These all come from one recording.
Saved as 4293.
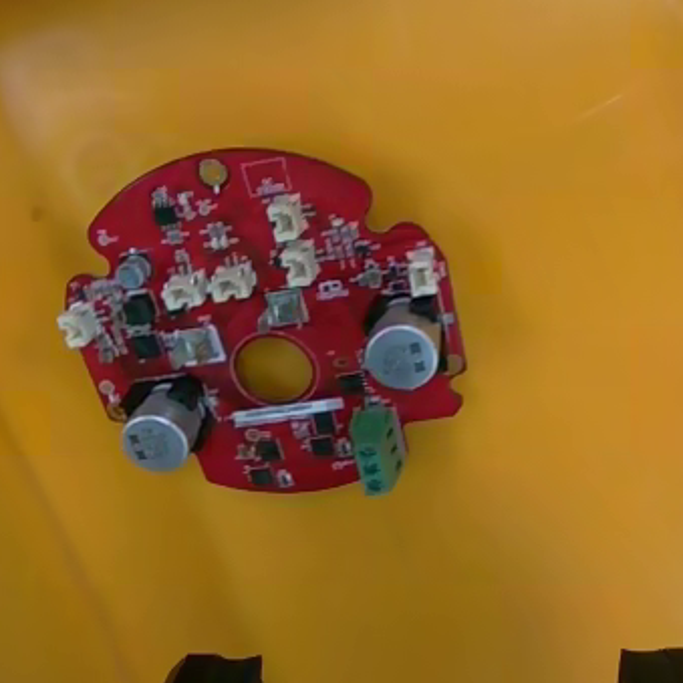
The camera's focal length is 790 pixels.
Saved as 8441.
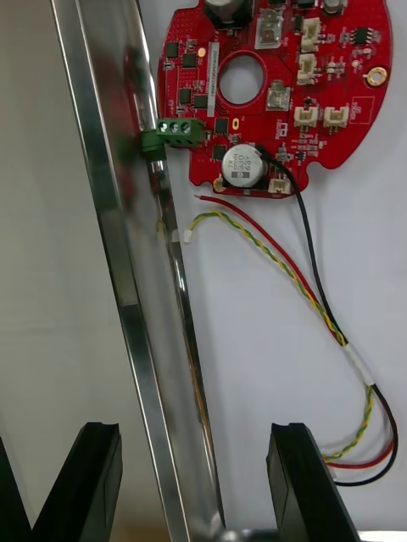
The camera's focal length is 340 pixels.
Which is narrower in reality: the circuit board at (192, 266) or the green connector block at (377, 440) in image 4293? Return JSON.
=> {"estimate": "green connector block"}
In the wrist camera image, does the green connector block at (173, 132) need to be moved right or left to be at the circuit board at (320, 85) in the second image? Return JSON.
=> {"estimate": "right"}
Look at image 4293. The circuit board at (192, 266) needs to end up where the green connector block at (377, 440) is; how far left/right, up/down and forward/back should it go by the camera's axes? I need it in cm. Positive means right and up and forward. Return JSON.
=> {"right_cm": 4.1, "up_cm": -4.0, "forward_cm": 0.6}
